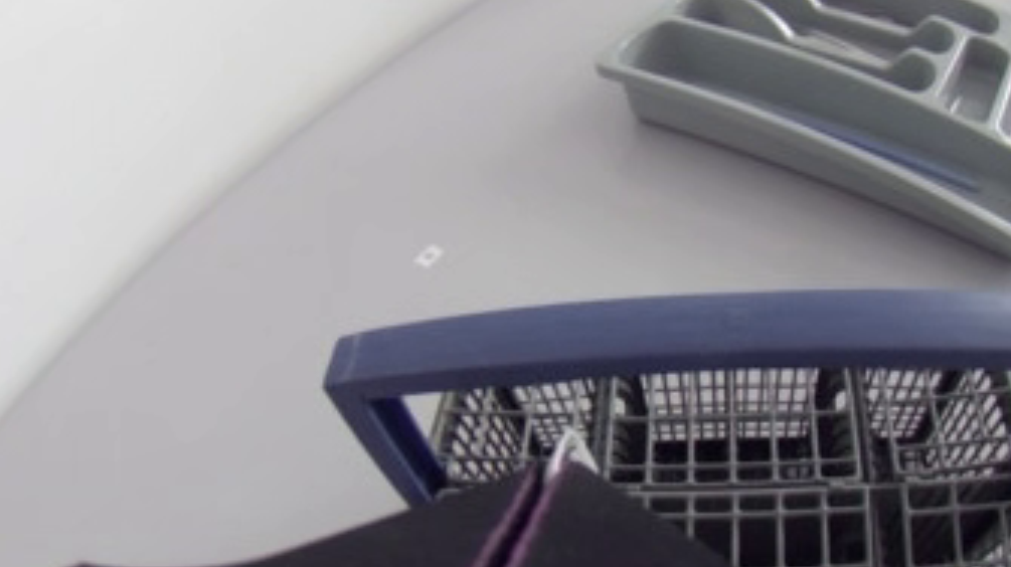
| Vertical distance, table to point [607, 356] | 0.215 m |
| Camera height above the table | 0.337 m |
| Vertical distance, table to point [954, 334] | 0.214 m |
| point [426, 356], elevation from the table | 0.212 m |
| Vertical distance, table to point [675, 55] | 0.028 m |
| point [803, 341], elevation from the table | 0.215 m |
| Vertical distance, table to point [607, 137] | 0.000 m |
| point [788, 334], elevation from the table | 0.215 m |
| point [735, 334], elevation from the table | 0.216 m |
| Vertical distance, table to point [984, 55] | 0.031 m |
